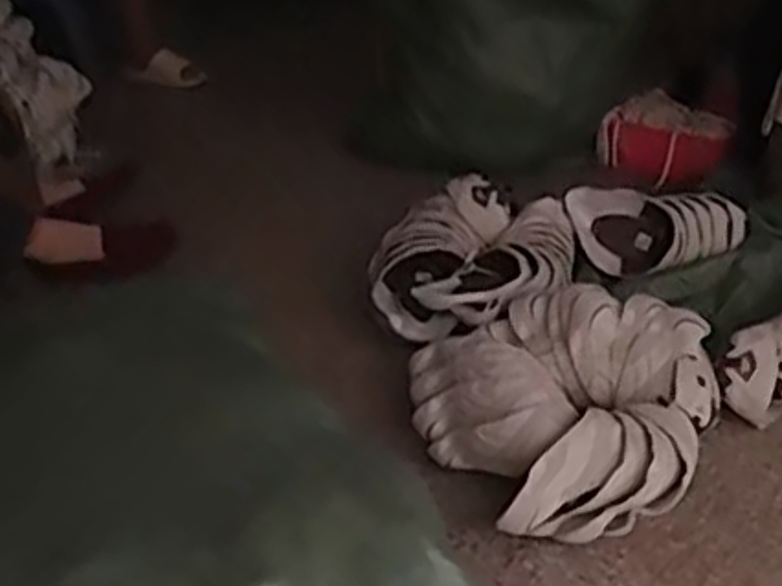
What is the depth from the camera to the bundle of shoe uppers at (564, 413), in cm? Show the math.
Edges: (411, 415), (718, 413)
Physical span across the view ≈ 41.3 cm
Span in pixels = √((718 − 411)² + (415 − 413)²) = 307 px
Focal length ≈ 1020 px
Distance from the camera = focal length × physical span ÷ span in pixels = 1020 × 41.3 ÷ 307 = 137.2 cm
